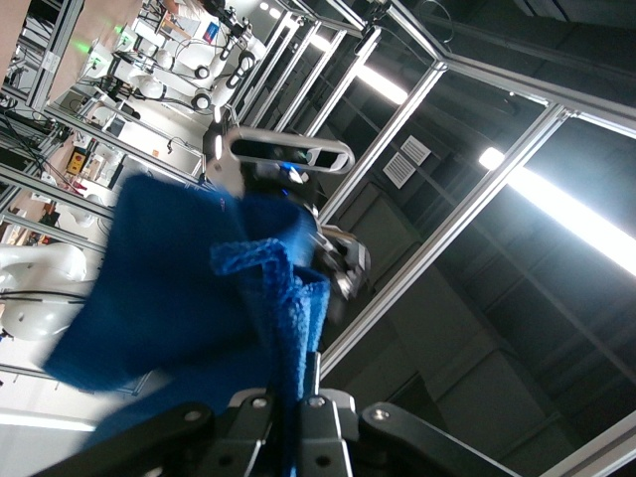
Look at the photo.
1. What is the direct line distance between the towel at <180, 288> and the point at <185, 434> (inches)?
2.8
2. Is the towel at <180, 288> less than 5 in away from where the picture was taken? Write 1 for yes and 0 for no.
0
3. Estimate the camera's range to the point at <297, 234>. (Unit: inches)
6.8
4. The point at <256, 203> and the point at <256, 140>: which one is nearer to the camera?
point at <256, 203>
5. Is the point at <70, 205> set back farther from the camera than the point at <41, 318>? Write 1 for yes and 0 for no.
1
6. In this picture, how far from the camera is the point at <415, 440> (inches)?
3.9
